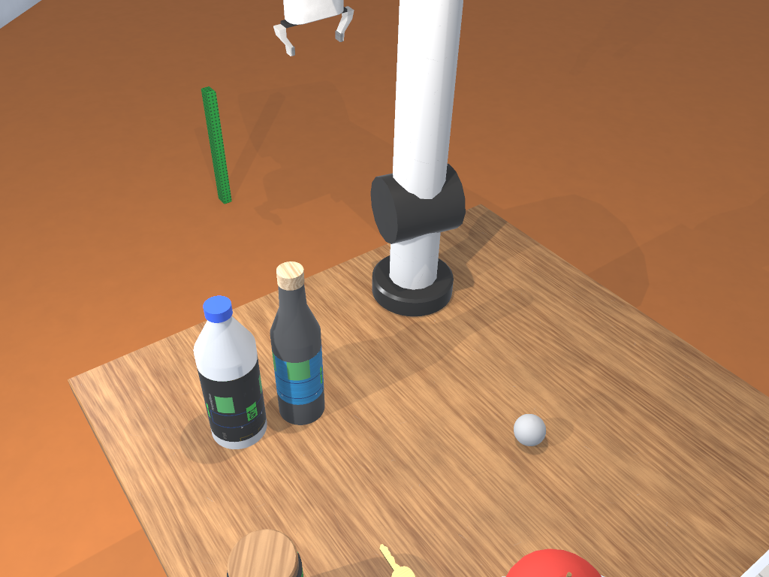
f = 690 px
Q1. In this picture, how far from the camera is the bottle at x=297, y=350? Answer in inches.
A1. Looks like 31.4 inches.

Q2. What is the distance between the spot at pixel x=177, y=260 and the ball at x=529, y=430, measured point to point? Answer in inches.
A2. roughly 62.6 inches

Q3. Is the ball at x=529, y=430 or is the spot at pixel x=379, y=244 the farther one from the camera?
A3. I think the spot at pixel x=379, y=244.

Q4. Guess how far the spot at pixel x=215, y=316 is from the lens. Answer in inches.
A4. Approximately 29.0 inches.

Q5. Tell me the distance from the viewpoint to the spot at pixel x=252, y=397. Answer in inches.
A5. The spot at pixel x=252, y=397 sits about 32.0 inches away.

